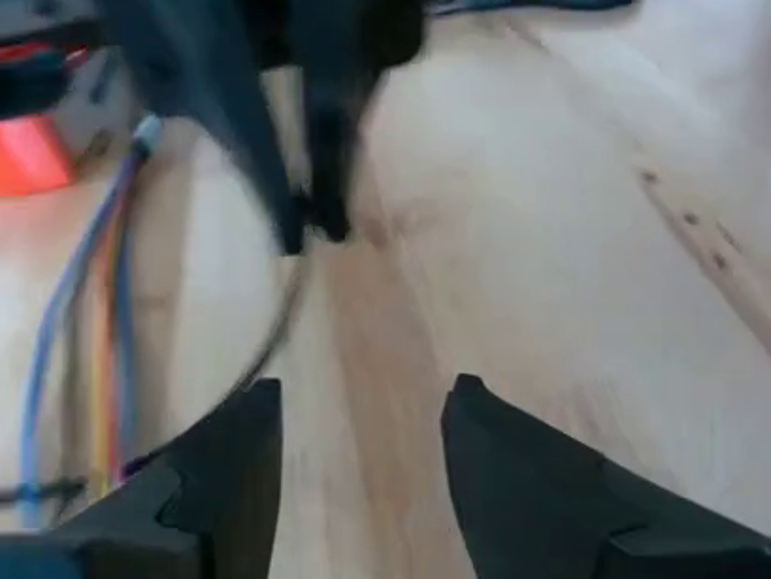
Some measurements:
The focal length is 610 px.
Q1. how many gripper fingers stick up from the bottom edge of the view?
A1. There are two gripper fingers at the bottom edge.

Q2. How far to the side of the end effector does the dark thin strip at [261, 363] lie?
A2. Left 1.0 inches

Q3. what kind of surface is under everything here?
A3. It's a light-coloured wooden surface.

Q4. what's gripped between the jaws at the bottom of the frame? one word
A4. Nothing

